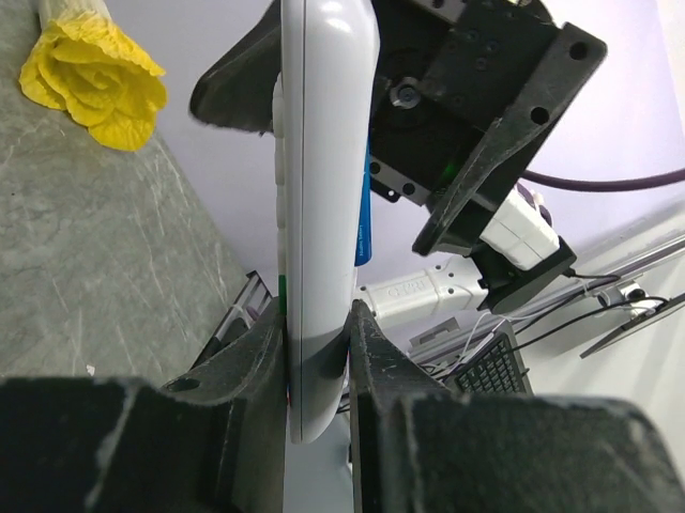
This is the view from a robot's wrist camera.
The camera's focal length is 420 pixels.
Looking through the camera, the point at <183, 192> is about 66 centimetres away.
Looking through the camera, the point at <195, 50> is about 69 centimetres away.
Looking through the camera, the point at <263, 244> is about 78 centimetres away.
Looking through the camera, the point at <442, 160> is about 21 centimetres away.
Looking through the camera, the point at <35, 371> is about 28 centimetres away.
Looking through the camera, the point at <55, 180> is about 39 centimetres away.
